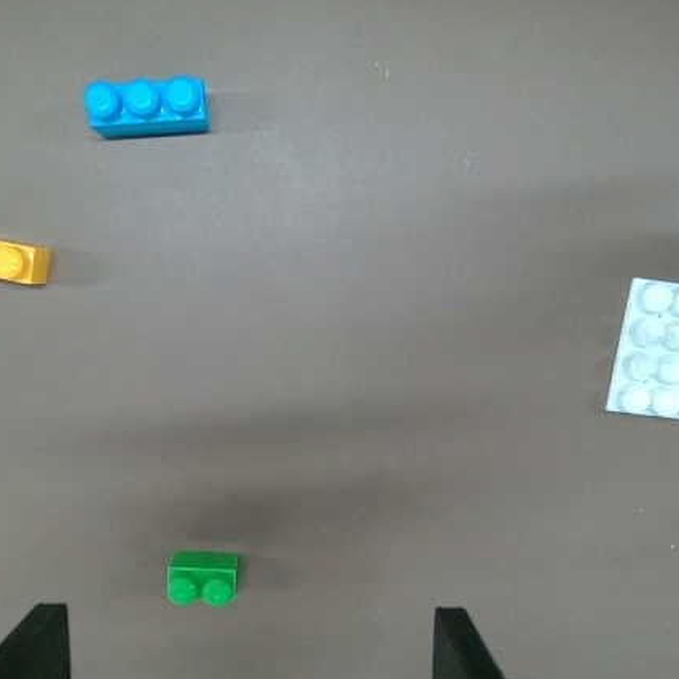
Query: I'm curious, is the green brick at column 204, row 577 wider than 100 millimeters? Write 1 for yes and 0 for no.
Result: 0
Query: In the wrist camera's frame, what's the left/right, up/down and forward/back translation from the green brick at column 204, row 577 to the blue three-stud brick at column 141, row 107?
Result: 38 millimeters left, 393 millimeters up, 82 millimeters back.
